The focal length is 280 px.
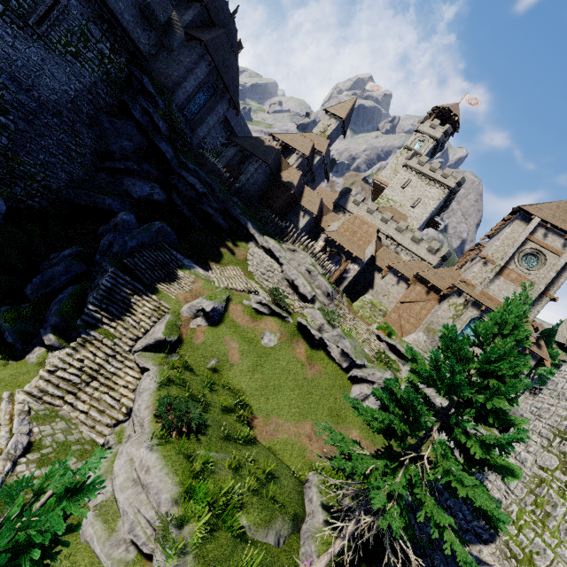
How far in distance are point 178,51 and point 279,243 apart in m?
18.1

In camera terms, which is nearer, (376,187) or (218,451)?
(218,451)

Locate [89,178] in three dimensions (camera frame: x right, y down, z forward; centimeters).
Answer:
(-1508, -818, 2208)

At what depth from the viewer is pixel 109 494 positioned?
8.66m

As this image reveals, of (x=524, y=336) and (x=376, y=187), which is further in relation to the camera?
(x=376, y=187)

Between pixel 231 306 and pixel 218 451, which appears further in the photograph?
pixel 231 306

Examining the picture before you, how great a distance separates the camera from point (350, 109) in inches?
1839

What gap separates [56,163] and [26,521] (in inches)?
979

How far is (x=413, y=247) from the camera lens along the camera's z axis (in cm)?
4700

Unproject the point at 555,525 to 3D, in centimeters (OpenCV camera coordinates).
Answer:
(700, 624, 730)

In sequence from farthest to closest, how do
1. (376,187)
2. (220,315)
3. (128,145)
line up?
(376,187) → (128,145) → (220,315)

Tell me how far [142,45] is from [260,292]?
769 inches

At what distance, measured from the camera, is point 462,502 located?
34.1 feet

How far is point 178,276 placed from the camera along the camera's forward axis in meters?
20.4

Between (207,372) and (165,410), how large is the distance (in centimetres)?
541

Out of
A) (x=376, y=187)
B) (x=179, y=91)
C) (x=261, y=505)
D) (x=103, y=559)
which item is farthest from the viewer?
(x=376, y=187)

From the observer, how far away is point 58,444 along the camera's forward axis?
9.84 metres

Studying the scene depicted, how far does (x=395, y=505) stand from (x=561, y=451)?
6143 mm

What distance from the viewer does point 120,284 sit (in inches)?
647

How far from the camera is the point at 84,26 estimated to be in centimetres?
1730

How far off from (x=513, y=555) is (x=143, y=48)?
3119cm

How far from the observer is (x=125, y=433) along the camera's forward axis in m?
11.4

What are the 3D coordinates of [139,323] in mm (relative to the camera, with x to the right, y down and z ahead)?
(-8069, 2259, 15891)
